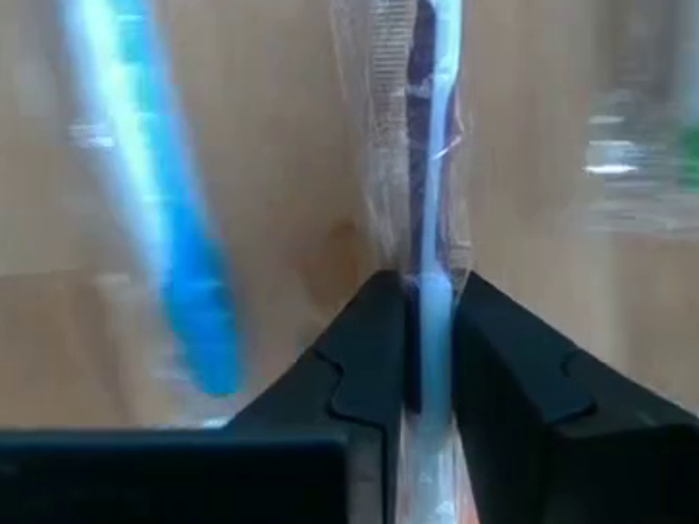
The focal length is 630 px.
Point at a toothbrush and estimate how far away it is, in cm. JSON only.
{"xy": [124, 87], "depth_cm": 10.5}
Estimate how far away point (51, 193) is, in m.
0.112
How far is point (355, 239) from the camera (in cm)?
10.6
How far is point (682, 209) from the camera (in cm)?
10.5
